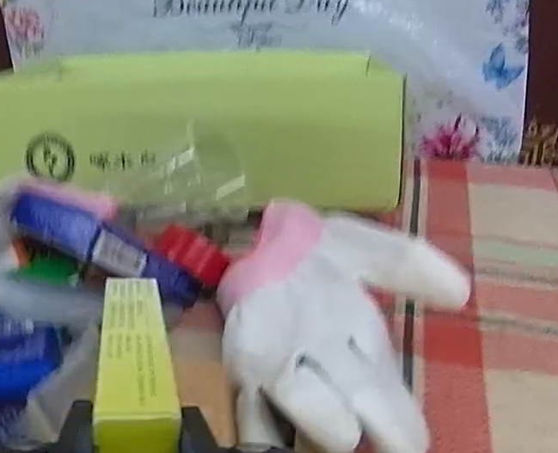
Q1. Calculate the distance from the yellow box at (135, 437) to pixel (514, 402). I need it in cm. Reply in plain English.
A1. That's roughly 24.9 centimeters.

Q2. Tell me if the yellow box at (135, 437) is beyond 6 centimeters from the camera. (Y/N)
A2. Y

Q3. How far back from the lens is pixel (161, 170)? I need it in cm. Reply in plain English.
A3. It's about 41.4 centimeters away.

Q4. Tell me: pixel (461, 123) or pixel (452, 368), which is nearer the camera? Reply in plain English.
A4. That would be pixel (452, 368).

